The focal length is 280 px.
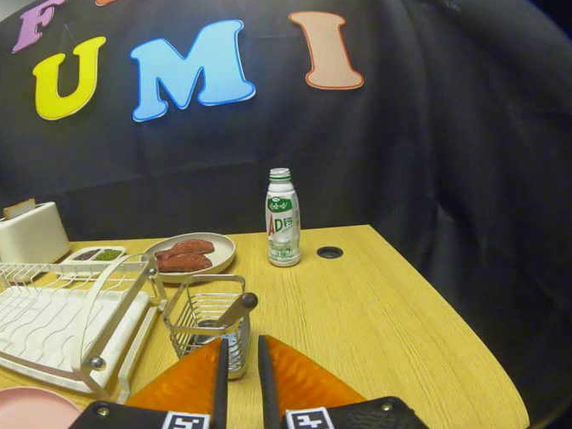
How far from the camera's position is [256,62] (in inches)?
22.69

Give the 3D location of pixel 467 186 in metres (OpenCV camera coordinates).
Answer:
(0.457, -0.086, 0.580)

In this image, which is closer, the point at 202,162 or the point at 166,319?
the point at 166,319

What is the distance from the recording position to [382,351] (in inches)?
9.77

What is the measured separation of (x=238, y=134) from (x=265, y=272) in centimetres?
38.1

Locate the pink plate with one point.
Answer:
(17, 423)

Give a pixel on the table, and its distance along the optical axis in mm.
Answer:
[384,339], 268 mm

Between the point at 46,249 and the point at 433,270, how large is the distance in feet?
3.411

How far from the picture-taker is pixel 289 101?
607 mm

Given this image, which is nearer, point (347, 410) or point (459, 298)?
point (347, 410)

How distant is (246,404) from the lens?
0.619 ft

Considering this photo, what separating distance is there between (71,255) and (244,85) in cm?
64.0

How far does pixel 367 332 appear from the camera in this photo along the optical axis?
0.283 metres

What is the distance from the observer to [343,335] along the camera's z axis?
0.926ft

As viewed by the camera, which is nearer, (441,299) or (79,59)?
(441,299)

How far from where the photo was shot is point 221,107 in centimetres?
60.7

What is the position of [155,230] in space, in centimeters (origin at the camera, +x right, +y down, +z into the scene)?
(-35.1, 4.7, 69.0)

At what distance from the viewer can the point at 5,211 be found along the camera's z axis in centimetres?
39.6

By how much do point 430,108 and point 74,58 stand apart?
3.448 ft

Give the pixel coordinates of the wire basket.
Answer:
(206,322)

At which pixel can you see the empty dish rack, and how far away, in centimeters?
(45,314), 29.5 centimeters
